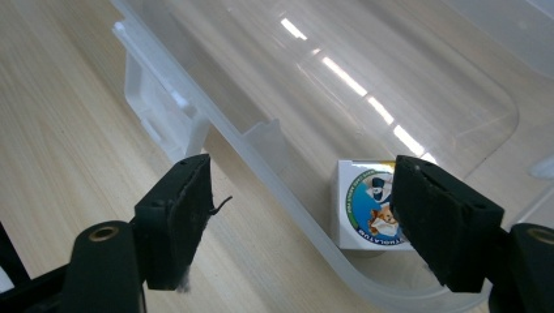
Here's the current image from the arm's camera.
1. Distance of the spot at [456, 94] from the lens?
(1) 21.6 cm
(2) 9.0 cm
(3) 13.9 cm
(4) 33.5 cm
(1) 21.6 cm
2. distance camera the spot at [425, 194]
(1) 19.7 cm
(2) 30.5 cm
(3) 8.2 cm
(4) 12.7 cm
(3) 8.2 cm
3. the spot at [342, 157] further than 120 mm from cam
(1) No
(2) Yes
(2) Yes
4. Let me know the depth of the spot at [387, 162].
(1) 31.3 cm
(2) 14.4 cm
(2) 14.4 cm
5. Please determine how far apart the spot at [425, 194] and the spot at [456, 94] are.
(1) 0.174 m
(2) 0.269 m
(1) 0.174 m
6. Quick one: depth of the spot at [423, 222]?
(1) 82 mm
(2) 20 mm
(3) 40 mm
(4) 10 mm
(1) 82 mm
